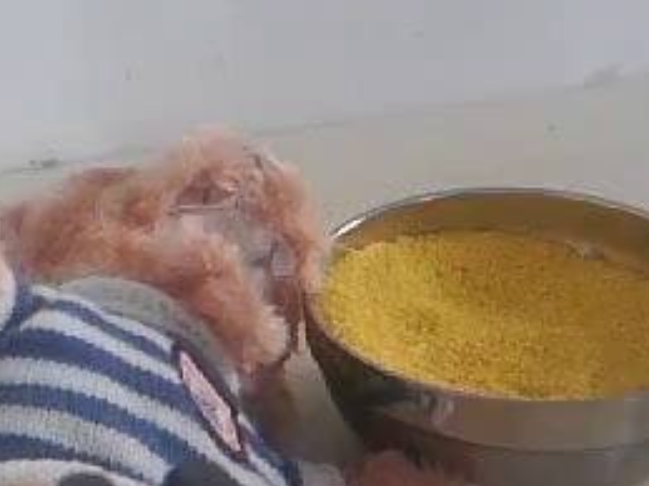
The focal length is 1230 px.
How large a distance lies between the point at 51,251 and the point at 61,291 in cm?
2.6

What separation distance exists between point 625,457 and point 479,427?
0.05 m

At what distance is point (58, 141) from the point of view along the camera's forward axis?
684mm

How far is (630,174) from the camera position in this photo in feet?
2.15

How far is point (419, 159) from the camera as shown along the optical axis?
68.3cm

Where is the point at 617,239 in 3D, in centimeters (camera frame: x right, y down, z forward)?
(10.6, -0.1, 47.6)

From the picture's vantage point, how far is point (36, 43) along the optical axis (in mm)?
652

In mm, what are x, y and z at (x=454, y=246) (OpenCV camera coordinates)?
(49, 2, 487)

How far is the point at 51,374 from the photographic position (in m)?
0.31

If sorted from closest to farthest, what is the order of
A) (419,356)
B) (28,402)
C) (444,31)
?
1. (28,402)
2. (419,356)
3. (444,31)

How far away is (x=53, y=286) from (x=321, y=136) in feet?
1.25

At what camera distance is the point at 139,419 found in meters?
0.31

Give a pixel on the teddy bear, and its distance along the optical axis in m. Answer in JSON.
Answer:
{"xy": [93, 397], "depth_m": 0.305}

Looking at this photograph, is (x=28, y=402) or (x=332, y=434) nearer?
(x=28, y=402)

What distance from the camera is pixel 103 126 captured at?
0.69 metres

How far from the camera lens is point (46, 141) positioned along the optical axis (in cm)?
68.2

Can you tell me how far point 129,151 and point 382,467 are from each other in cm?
35.6

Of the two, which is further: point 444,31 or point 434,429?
point 444,31
